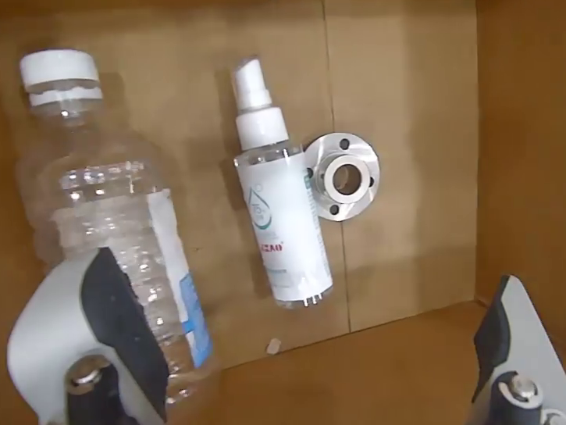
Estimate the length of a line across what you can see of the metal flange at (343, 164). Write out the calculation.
True size ~ 5.4 cm
Endpoints: (337, 133), (354, 216)
Size in pixels = sqrt((354 - 337)**2 + (216 - 133)**2) = 85 px
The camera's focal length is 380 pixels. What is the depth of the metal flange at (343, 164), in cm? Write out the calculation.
Depth = focal length * true size / size in pixels = 380 * 5.4 / 85 = 24.1 cm
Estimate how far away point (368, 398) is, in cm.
21.5
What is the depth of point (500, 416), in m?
0.07
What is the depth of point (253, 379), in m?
0.25
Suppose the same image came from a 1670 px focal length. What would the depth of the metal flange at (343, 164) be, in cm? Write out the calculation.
Depth = focal length * true size / size in pixels = 1670 * 5.4 / 85 = 106.1 cm
